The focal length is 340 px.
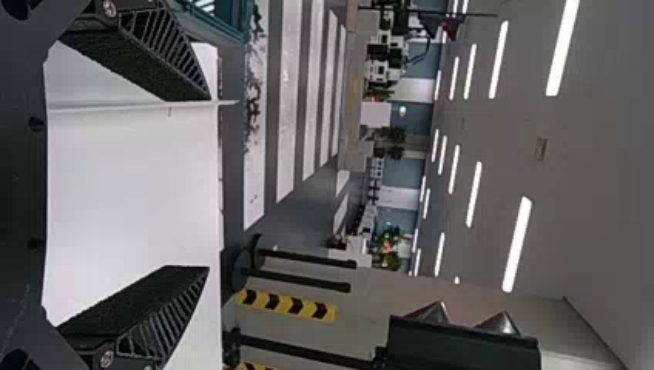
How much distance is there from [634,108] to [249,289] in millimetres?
3115

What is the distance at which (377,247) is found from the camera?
424.63 inches

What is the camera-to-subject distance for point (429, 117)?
13817 mm

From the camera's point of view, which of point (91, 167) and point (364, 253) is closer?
point (91, 167)

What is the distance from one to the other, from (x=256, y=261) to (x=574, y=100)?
10.733ft

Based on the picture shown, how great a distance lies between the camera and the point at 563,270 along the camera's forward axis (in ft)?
9.614

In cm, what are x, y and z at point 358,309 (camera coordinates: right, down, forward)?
(24.1, 96.5, 256.0)

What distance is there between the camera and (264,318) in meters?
2.606

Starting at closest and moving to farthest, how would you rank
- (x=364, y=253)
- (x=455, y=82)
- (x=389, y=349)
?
(x=389, y=349)
(x=364, y=253)
(x=455, y=82)

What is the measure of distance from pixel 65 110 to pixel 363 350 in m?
2.591

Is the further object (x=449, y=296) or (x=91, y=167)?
(x=449, y=296)

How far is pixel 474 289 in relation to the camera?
2.949m

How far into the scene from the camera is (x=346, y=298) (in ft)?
8.809

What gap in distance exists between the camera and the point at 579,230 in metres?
2.785

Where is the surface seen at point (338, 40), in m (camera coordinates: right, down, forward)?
(0.183, -2.297, 5.365)

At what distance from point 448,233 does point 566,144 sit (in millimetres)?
5229

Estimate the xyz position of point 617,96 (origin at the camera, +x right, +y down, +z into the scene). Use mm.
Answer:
(2202, -662, 2512)

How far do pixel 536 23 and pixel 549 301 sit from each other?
3465mm

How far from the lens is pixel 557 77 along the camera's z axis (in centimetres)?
345.5

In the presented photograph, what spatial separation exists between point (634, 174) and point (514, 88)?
9.527 feet

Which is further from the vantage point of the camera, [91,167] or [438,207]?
[438,207]

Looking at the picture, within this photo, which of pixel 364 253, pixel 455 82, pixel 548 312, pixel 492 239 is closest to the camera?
pixel 548 312

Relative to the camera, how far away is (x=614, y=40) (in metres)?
2.633
